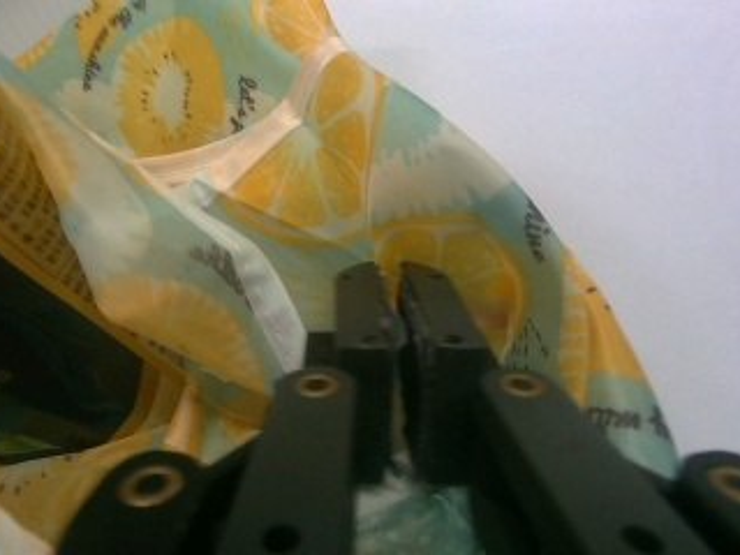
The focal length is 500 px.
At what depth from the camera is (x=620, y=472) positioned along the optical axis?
5.3cm

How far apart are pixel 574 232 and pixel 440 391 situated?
112mm

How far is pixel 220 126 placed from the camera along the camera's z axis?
0.14 m

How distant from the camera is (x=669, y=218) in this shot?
167mm

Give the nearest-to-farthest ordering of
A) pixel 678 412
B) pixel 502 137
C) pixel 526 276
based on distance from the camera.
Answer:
pixel 526 276, pixel 678 412, pixel 502 137

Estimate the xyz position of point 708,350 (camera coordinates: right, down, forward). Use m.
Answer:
(0.094, 0.020, 0.143)

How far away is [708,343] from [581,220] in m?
0.05

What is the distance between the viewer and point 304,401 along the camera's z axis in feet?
0.21

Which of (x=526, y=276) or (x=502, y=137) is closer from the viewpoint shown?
(x=526, y=276)

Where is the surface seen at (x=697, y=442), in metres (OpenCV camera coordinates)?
(0.083, 0.042, 0.131)

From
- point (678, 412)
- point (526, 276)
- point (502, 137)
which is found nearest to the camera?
point (526, 276)

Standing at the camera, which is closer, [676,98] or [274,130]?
[274,130]

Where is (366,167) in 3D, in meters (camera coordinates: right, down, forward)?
(-0.001, -0.025, 0.113)

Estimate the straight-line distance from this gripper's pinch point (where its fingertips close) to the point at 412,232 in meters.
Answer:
0.02

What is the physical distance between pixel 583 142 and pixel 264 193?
5.02 inches

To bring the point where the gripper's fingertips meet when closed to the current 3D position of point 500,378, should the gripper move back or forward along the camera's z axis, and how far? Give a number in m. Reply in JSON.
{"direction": "back", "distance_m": 0.042}

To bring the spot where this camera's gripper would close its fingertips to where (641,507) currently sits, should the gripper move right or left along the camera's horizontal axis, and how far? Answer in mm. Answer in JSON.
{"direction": "right", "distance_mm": 23}

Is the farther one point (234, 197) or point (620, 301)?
point (620, 301)

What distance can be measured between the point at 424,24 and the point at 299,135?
153 mm

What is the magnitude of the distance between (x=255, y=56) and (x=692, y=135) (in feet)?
0.51

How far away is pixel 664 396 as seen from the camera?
0.451 feet

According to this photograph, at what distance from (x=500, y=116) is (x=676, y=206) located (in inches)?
2.80

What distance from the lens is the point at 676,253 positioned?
16.0 cm

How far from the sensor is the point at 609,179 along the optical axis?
0.585 feet

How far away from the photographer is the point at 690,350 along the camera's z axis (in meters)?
0.14

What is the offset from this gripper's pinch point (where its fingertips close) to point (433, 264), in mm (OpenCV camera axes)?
(11, -11, 3)

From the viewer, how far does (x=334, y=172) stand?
0.12 m
